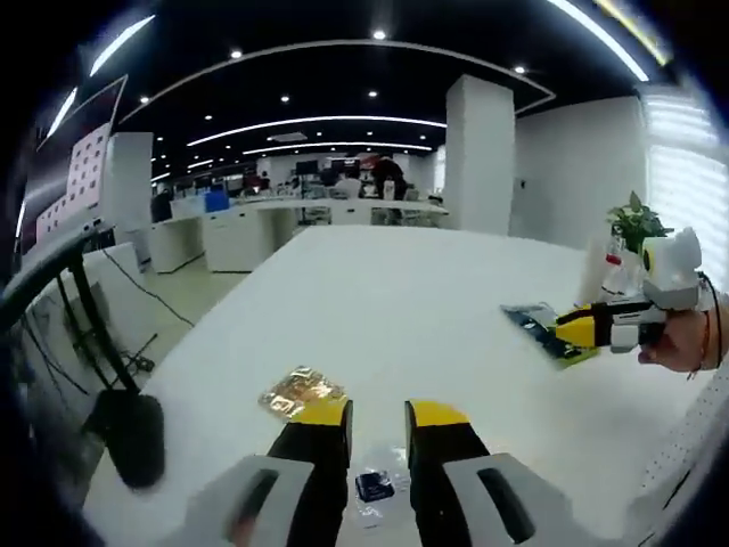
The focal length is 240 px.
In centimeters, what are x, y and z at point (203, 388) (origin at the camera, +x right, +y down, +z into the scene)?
(-16.8, 9.8, 17.8)

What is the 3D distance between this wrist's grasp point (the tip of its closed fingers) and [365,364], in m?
0.118

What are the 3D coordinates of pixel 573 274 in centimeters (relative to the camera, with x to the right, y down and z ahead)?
(63.6, -4.7, 57.5)

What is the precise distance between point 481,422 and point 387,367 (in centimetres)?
10.8

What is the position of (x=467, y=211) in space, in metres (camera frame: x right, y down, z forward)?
(1.099, -0.914, 2.597)

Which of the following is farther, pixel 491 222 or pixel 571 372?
pixel 491 222

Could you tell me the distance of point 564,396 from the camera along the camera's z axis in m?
0.176

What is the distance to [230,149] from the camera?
171.75 inches

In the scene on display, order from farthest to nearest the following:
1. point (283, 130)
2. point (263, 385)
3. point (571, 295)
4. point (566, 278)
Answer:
1. point (283, 130)
2. point (566, 278)
3. point (571, 295)
4. point (263, 385)

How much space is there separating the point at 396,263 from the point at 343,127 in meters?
5.559

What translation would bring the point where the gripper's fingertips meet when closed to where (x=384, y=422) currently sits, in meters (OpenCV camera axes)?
(0.010, 0.057, 0.048)

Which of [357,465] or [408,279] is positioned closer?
[357,465]

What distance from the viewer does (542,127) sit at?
2184 millimetres

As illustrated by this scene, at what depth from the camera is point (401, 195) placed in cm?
322.7

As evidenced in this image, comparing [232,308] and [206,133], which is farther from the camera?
[206,133]

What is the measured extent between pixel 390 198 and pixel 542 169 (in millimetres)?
2255

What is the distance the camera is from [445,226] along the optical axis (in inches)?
119.47

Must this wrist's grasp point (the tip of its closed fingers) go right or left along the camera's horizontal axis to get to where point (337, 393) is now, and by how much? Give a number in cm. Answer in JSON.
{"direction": "left", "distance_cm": 3.0}

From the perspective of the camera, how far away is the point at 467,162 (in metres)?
2.355

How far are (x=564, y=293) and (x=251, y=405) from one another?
0.608 m

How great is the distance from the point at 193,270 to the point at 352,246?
9.660 ft

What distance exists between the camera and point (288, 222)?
3.343m

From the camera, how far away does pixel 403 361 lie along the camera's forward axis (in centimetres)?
24.4

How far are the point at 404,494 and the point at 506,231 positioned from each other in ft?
10.504

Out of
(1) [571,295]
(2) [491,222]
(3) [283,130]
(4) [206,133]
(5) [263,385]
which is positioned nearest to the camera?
(5) [263,385]

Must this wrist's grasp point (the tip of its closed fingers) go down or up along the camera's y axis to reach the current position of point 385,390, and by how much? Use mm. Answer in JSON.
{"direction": "down", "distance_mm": 42}

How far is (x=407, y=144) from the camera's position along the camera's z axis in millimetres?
5015
